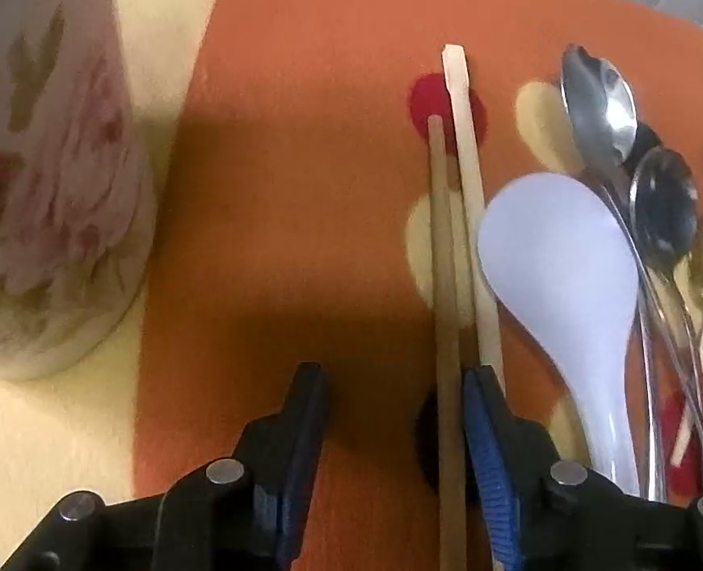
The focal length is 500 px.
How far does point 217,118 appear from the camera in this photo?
155mm

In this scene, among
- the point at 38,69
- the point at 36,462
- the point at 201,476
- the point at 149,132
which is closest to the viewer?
the point at 38,69

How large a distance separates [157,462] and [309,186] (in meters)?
0.091

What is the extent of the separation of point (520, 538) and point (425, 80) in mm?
151

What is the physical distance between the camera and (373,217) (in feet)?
0.483

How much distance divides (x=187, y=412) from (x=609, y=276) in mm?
129

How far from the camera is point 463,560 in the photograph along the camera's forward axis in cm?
11.6

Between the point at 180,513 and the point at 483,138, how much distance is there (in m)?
0.144

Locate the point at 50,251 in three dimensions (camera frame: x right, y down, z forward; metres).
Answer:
(-0.056, -0.006, 0.080)

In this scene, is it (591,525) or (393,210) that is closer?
(591,525)

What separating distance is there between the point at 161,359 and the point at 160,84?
9.7 cm

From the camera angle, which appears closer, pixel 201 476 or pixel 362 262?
pixel 201 476

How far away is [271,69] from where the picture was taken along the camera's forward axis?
0.164 m

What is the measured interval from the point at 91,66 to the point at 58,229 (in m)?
0.030

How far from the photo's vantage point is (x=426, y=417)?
12.9cm

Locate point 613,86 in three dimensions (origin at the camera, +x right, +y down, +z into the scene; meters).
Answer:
(0.093, -0.071, 0.151)

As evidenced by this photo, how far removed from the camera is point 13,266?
0.071m

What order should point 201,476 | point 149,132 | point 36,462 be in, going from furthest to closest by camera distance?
1. point 149,132
2. point 36,462
3. point 201,476

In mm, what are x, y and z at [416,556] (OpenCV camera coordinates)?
(16, 71, 117)

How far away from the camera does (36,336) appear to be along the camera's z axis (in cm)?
9.5

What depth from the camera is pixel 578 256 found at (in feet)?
0.456

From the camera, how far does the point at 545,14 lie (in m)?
0.187

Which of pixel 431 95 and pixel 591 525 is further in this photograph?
pixel 431 95
